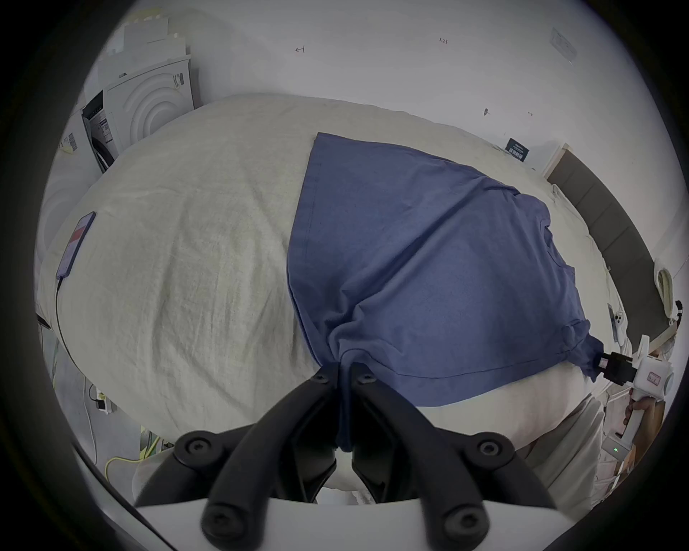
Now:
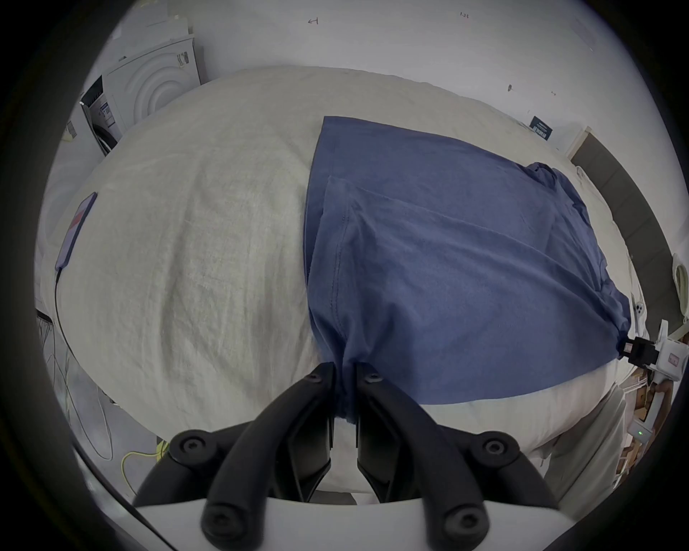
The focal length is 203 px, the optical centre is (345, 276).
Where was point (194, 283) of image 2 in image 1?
[178, 304]
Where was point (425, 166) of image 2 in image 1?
[367, 208]
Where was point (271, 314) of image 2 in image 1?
[229, 330]
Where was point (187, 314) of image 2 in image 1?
[172, 327]
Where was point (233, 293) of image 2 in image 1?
[205, 313]
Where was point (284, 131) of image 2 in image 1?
[254, 176]
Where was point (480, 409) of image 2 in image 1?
hidden
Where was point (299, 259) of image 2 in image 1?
[251, 291]
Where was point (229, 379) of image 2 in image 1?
[198, 374]
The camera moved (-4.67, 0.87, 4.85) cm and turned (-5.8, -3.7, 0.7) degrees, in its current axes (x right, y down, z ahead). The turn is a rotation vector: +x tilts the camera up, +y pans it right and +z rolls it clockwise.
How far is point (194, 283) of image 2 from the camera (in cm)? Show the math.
Same point in image 1: (178, 304)
Lens distortion: too large to triangulate
Depth by eye: about 12.8 cm
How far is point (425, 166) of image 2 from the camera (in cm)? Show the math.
Same point in image 1: (367, 208)
Lens distortion: too large to triangulate
Depth by eye: about 20.2 cm
